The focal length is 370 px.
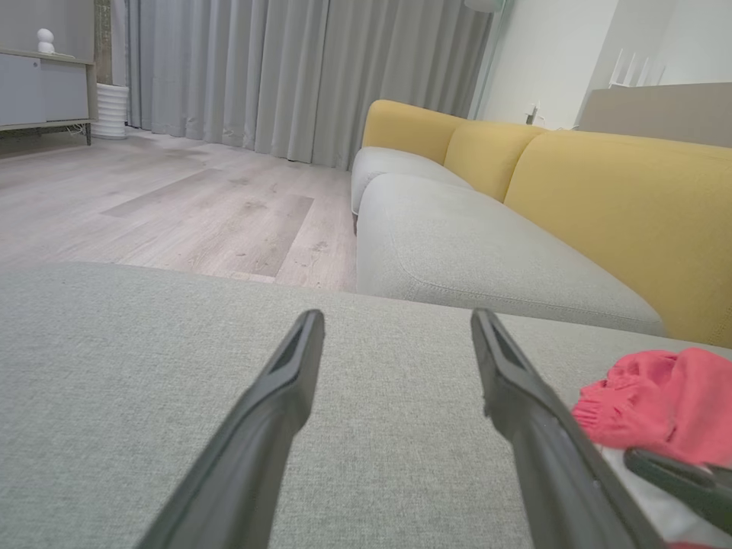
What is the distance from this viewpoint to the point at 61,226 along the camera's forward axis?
4.308ft

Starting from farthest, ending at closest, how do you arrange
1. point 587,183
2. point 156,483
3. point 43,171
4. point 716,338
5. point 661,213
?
1. point 43,171
2. point 587,183
3. point 661,213
4. point 716,338
5. point 156,483

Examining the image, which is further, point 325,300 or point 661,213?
point 661,213

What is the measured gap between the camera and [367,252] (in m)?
0.957

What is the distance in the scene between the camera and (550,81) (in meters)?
2.001

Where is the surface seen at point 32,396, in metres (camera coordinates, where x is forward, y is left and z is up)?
(0.219, 0.192, -0.071)

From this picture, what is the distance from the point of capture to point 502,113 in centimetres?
262.2

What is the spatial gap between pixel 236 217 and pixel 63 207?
2.034 ft

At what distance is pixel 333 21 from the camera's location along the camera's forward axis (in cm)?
314.9

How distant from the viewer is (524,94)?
7.593ft

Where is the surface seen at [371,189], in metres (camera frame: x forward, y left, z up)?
(1.406, -0.023, 0.316)

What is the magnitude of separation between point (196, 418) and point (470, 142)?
2.284 m

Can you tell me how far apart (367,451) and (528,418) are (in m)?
0.166

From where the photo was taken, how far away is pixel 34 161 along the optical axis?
192.9cm

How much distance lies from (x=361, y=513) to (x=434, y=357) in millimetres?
156

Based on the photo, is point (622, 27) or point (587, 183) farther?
point (622, 27)

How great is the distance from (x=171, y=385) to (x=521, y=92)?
2707mm

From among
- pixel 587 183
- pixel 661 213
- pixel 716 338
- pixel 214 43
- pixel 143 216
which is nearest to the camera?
pixel 716 338

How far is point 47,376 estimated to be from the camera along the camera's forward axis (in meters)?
0.235

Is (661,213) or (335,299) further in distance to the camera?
(661,213)

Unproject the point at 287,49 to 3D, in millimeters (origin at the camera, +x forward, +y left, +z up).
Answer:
(3210, 653, 1878)

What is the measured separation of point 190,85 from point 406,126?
197.1cm

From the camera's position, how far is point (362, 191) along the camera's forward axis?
1.799 meters
